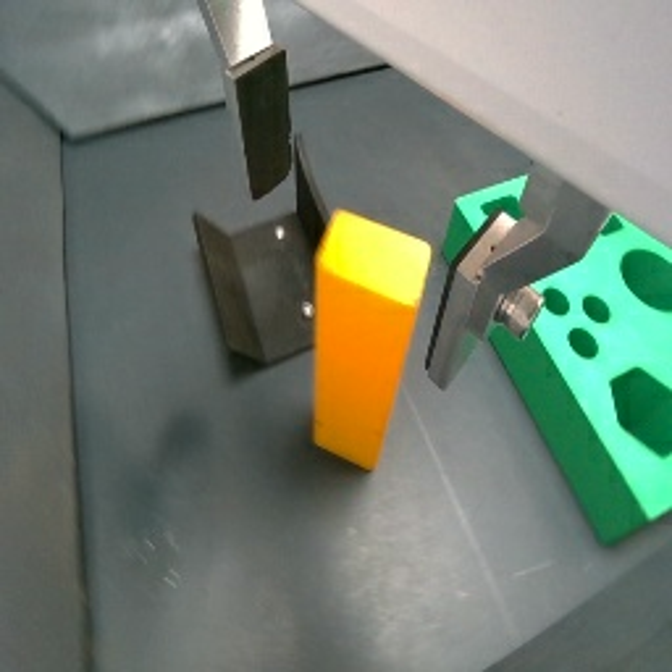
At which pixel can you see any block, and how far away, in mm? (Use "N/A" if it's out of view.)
(363, 329), 207 mm
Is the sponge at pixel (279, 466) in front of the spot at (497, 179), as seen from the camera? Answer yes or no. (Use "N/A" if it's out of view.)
N/A
